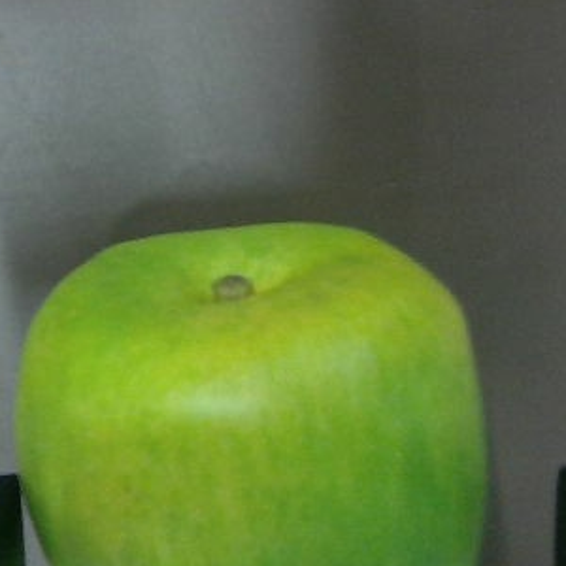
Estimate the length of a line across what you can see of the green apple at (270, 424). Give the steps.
Actual size ≈ 8.1 cm
Edges: (16, 424), (482, 424)
Apparent size = 482 − 16 = 466 px
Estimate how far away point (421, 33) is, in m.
0.182
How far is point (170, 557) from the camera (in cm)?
13.4
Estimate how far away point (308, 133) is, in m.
0.186
